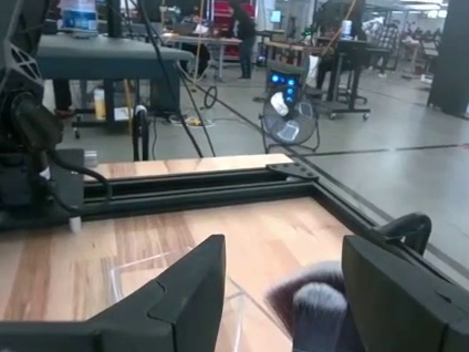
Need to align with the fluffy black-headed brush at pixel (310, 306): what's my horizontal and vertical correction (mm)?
13 millimetres right, 40 millimetres down
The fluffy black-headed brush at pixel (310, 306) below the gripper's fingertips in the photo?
yes
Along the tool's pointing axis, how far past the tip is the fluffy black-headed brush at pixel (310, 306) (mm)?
21 millimetres
